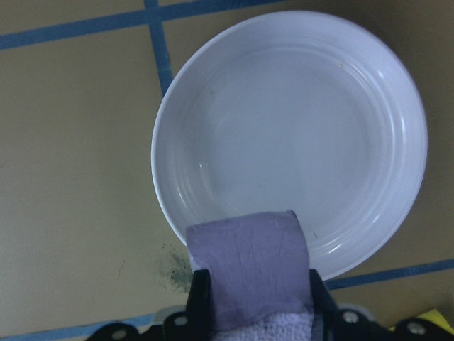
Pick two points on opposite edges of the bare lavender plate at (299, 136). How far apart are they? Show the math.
Physical size ≈ 19.5 cm
Edge pixels: (161, 104), (423, 172)
Apparent size = √((423 - 161)² + (172 - 104)²) = 271 px
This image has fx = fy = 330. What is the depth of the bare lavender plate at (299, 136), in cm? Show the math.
Depth = focal length · physical size / apparent size = 330 · 19.5 / 271 = 23.7 cm
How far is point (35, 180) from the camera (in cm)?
25.5
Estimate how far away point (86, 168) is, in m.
0.255
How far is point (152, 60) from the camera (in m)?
0.238
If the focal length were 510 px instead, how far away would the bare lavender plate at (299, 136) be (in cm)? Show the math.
Depth = focal length · physical size / apparent size = 510 · 19.5 / 271 = 36.7 cm
